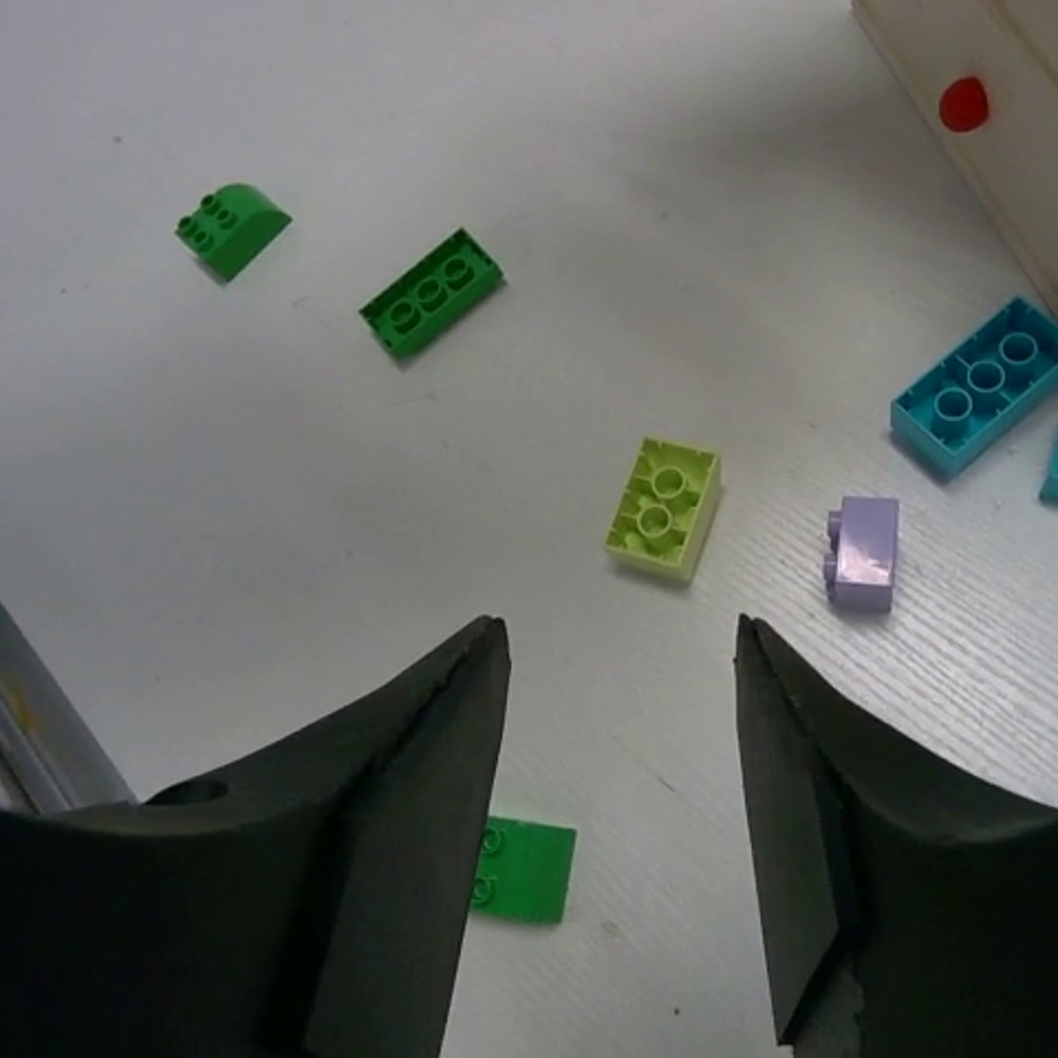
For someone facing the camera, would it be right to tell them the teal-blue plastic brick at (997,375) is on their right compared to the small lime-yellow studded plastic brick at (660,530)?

No.

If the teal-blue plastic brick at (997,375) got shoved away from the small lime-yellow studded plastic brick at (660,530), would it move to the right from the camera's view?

Yes.

